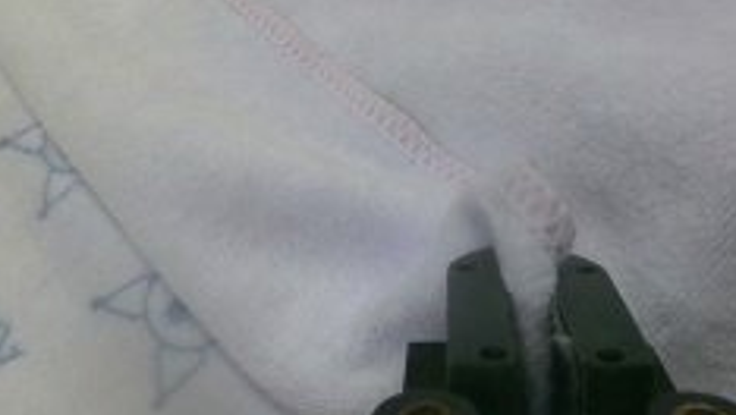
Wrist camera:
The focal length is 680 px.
Which is farther from the spot the photo was taken from, pixel (290, 152) or pixel (284, 359)?
pixel (290, 152)
what depth is pixel (627, 171) at
Measure in cm.
approx. 10.9 cm
Work out how far pixel (294, 234) is from the camera's viewpoint. Measure in cm.
approx. 12.5 cm
Range to pixel (42, 143)? Measure in cm.
approx. 16.5 cm
